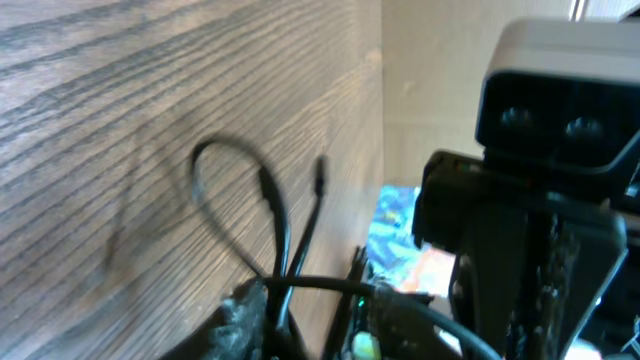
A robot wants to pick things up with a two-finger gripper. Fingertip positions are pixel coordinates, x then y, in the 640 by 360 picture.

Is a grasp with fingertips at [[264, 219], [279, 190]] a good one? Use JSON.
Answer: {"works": false, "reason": "misses"}

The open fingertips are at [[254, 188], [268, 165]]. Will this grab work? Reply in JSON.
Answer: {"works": true}

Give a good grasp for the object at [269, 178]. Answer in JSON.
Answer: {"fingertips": [[254, 193], [271, 165]]}

